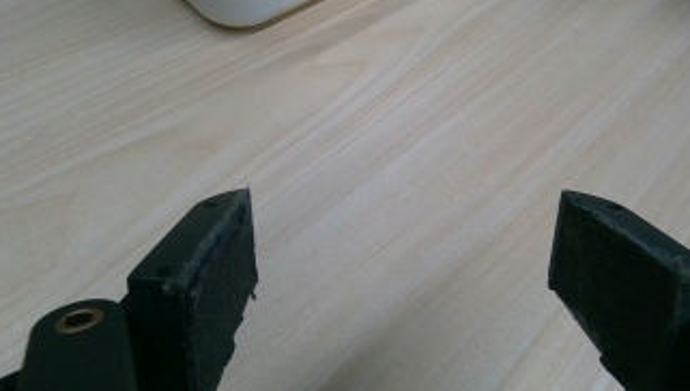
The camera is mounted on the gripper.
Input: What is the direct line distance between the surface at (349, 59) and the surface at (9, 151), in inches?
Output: 5.6 in
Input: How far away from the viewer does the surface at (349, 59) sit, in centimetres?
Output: 22.0 cm
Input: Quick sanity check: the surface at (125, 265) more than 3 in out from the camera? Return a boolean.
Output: True
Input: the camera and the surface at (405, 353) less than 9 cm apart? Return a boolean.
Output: False
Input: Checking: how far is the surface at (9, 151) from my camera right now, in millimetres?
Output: 178 mm
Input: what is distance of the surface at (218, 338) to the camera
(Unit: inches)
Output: 3.1 in
